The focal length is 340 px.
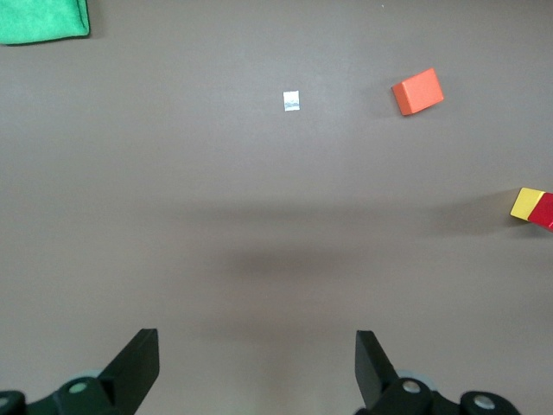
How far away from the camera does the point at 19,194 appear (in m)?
0.587

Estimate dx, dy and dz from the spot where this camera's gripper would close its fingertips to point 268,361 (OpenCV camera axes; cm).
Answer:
(-1.1, 22.7, 47.7)

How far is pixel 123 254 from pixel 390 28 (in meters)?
0.586

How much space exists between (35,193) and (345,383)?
670 mm

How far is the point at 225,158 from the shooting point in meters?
0.563

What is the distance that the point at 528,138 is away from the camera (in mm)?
540

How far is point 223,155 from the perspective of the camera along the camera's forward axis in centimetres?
56.2

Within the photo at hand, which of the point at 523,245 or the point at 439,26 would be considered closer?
the point at 439,26

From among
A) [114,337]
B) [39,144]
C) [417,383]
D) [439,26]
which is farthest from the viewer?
[114,337]

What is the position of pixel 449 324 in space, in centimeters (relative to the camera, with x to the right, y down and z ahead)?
(31.4, 20.9, 61.2)

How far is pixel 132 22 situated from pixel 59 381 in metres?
0.688

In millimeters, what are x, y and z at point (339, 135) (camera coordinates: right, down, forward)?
(98, -124, 549)

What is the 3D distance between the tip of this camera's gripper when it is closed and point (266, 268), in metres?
0.439

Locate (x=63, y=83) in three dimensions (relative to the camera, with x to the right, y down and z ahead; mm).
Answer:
(-355, -210, 545)

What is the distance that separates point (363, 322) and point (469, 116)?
0.398 meters

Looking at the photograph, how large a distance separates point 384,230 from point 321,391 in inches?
13.46

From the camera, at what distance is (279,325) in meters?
0.624

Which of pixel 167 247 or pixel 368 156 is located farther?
pixel 167 247

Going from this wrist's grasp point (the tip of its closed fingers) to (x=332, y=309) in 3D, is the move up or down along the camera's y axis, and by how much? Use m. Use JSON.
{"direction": "down", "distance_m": 0.117}

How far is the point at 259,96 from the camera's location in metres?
0.540

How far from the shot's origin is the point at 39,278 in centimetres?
62.0

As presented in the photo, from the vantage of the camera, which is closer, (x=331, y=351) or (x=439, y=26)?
(x=439, y=26)

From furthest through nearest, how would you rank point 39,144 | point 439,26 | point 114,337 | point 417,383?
point 114,337
point 39,144
point 439,26
point 417,383

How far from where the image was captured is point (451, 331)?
2.016 ft

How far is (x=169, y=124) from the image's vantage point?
0.554 metres

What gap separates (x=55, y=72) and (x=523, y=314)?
2.989ft

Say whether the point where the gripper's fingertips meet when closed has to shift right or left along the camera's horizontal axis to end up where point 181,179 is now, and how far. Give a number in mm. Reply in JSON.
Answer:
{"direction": "left", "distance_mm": 156}
